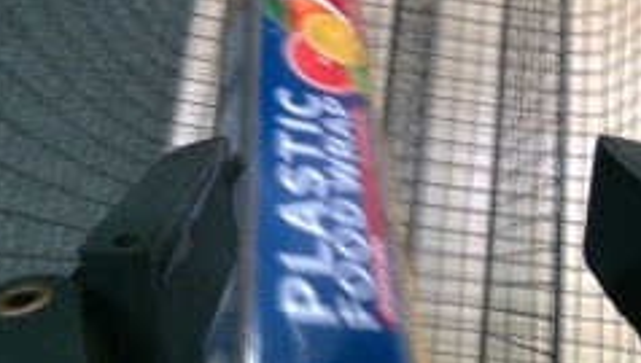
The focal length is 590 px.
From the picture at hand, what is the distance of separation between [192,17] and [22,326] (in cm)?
32.9

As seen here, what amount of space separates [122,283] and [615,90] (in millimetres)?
383

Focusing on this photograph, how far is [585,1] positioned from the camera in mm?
383

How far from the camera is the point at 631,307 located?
0.289 feet

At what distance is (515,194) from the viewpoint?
1.178 feet

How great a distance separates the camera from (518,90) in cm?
36.9

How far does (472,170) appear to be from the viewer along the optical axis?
360mm

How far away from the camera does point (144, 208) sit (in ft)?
0.256

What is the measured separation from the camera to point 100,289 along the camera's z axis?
0.227 feet

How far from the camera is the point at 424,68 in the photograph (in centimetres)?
36.8

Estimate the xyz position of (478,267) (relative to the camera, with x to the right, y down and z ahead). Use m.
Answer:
(0.095, 0.052, 0.352)

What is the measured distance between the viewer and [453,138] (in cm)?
36.2

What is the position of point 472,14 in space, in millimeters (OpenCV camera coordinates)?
(101, -111, 375)

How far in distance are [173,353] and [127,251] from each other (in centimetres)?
1.6

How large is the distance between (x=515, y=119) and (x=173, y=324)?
330 mm

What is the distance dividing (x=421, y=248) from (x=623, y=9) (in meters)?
0.221

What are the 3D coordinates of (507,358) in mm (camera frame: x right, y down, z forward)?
(110, 104, 345)
